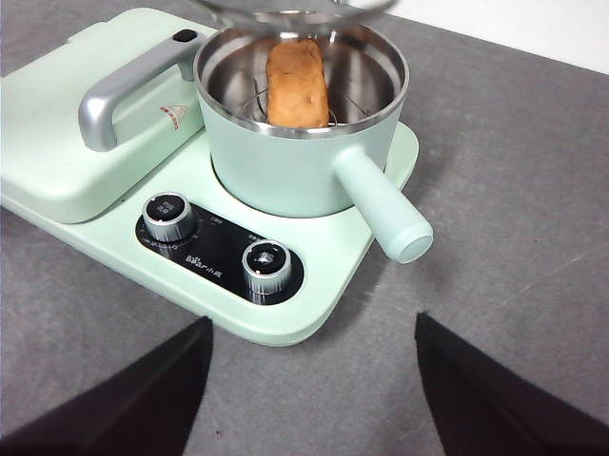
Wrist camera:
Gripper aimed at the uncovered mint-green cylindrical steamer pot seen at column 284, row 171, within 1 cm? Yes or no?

No

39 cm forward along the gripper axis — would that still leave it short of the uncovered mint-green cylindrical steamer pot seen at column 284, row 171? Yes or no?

No

